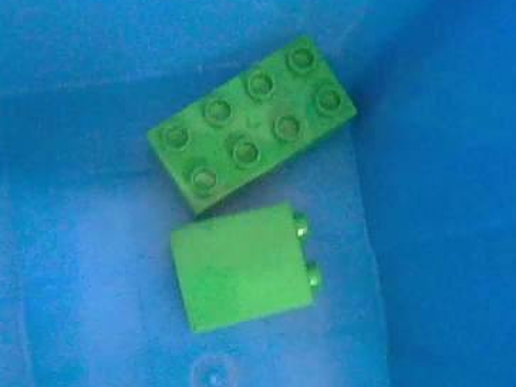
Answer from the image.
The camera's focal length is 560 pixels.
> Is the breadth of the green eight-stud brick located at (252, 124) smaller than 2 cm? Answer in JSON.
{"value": false}
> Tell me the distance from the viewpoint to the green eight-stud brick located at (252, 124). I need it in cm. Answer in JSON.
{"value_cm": 18}
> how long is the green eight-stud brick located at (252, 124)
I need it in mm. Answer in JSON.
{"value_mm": 63}
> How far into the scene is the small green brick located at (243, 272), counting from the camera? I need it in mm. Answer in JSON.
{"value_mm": 167}
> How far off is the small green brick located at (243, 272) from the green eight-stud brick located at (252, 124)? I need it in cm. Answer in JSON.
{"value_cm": 5}
